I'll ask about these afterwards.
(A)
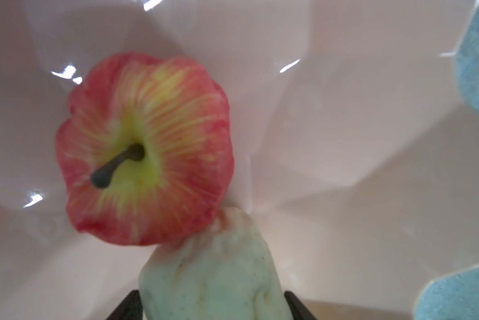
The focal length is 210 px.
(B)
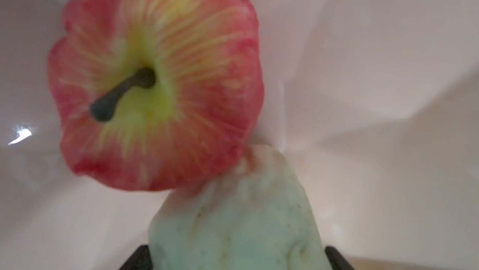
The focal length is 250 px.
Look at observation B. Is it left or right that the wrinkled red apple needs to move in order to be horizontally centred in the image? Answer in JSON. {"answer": "right"}
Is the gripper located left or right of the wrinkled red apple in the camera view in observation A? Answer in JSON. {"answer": "right"}
